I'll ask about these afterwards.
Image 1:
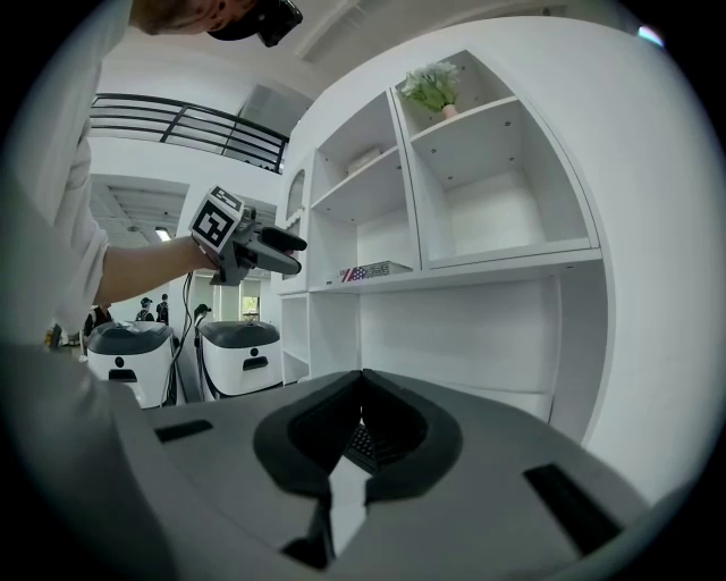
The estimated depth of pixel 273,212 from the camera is 1950 millimeters.
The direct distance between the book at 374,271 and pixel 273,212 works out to 2163 millimeters.
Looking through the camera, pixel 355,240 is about 756 millimeters away.
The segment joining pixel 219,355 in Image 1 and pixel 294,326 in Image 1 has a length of 532 millimeters.
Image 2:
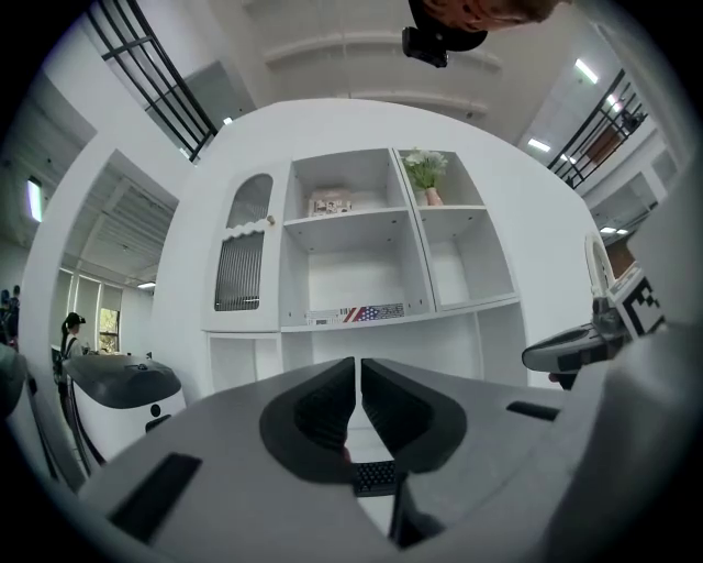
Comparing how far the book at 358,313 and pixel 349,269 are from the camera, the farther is pixel 349,269.
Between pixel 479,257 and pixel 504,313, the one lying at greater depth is pixel 479,257.
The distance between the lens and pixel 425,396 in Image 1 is 74 millimeters.
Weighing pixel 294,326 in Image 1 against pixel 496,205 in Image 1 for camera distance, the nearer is pixel 496,205 in Image 1.
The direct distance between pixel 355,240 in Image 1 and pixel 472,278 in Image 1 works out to 552 millimeters.
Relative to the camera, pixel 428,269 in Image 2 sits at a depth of 414 millimeters.
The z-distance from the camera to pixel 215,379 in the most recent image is 382 millimeters.
